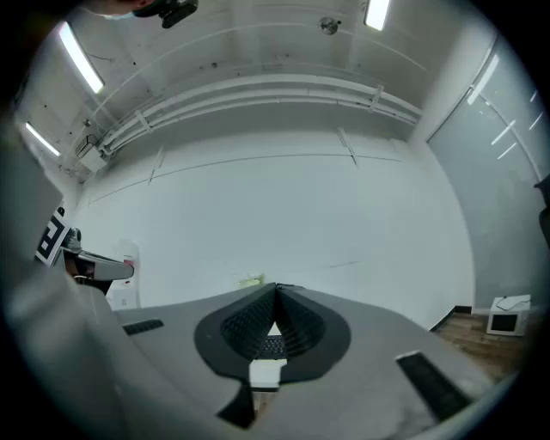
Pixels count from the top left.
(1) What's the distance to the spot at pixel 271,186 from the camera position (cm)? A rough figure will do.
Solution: 116 cm
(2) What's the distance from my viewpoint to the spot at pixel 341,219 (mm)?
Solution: 1030 mm
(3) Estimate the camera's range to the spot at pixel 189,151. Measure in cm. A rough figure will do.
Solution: 141 cm
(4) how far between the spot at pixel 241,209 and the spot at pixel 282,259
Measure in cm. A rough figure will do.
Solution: 54 cm
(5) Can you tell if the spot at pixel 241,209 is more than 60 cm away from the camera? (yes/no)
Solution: yes
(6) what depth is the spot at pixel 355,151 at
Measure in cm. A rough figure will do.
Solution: 132 cm
